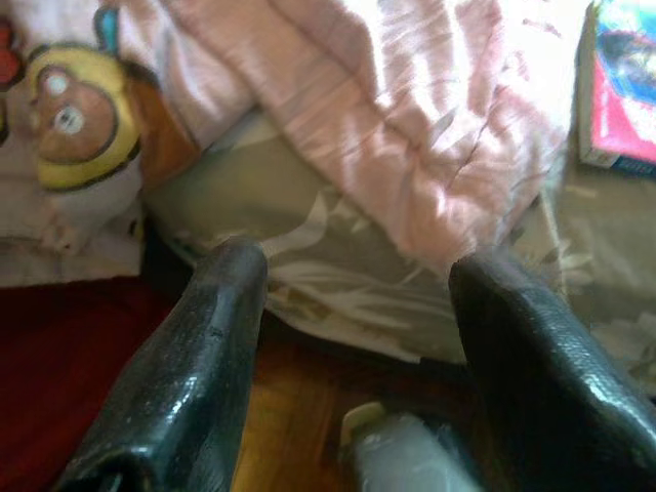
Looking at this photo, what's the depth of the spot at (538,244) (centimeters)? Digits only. 27.1
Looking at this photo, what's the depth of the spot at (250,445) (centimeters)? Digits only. 61.1
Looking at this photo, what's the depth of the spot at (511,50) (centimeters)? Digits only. 27.7
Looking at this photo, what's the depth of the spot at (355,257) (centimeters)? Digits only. 31.4
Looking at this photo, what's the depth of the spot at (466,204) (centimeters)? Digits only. 24.9
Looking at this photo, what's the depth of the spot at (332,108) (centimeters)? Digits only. 26.5
